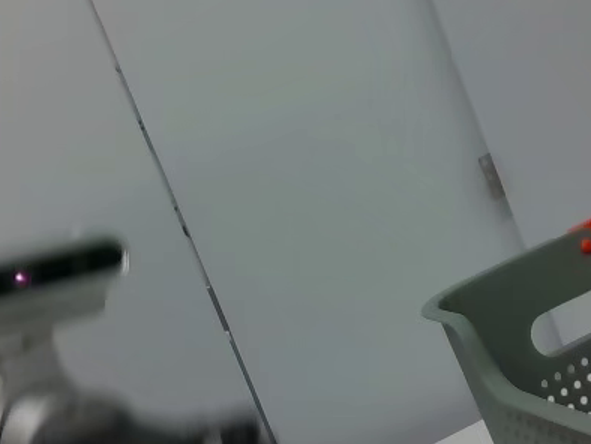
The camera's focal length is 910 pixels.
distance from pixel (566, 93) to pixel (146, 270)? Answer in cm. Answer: 40.5 cm
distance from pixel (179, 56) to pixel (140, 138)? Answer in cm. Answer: 8.5 cm
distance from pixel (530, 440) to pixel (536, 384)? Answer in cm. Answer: 11.6 cm
